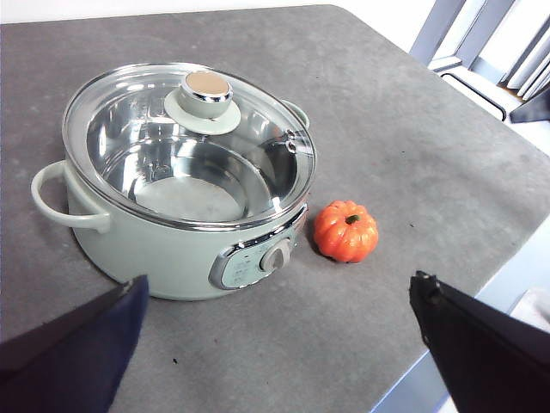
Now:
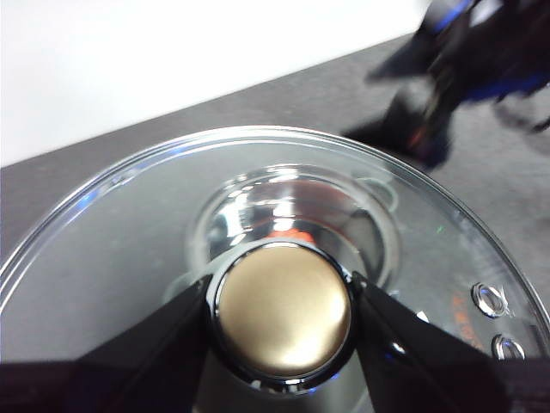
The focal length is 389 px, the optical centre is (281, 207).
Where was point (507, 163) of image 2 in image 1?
[399, 128]
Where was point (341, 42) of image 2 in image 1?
out of view
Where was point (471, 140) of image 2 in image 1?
[370, 105]
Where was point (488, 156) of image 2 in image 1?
[384, 120]
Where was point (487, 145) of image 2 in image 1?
[383, 111]
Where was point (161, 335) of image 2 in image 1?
on the gripper
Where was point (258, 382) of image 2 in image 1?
moved
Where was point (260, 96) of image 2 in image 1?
[162, 26]
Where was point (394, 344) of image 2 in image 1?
on the gripper
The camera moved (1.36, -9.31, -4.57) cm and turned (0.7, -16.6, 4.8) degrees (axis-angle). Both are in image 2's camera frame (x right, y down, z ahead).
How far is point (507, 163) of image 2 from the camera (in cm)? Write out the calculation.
Same point in image 1: (399, 128)
Lens distortion: small
Corrected for the turn = (399, 128) rotated by (-0.7, 16.6, -4.8) degrees = (529, 106)
Disparity in y = 106 − 163 = -57 px
Pixels from centre = 106 − 207 = -101 px
Depth = (focal length × move down − pixels from centre × move ahead) / disparity = (389 × (-9.31) − (-101) × (-4.57)) / (-57) = (-3621.59 − 461.57) / (-57) = -4083.16 / (-57) = 71.6 cm
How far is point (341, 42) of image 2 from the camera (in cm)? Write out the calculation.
Same point in image 1: out of view, so can't triangulate
Depth ≈ 97.8 cm
